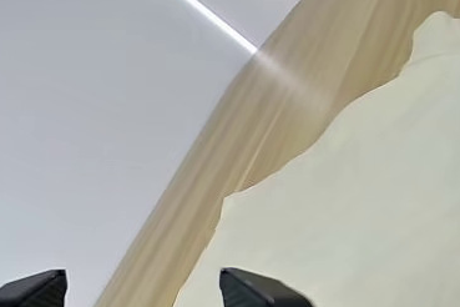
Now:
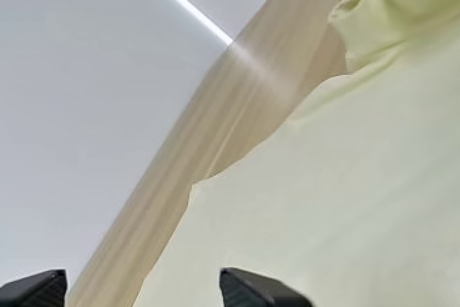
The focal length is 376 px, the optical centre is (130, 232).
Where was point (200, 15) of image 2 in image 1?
[223, 26]
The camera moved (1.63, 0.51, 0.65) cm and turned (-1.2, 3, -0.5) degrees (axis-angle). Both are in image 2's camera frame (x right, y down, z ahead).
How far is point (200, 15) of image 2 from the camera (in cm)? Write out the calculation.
In image 1: (223, 26)
Lens distortion: small
Without the rotation = (223, 26) rotated by (1.2, -3, 0.5) degrees = (205, 19)
Shift in x = 205 - 200 = 5 px, too small to triangulate
Estimated depth: about 92.7 cm
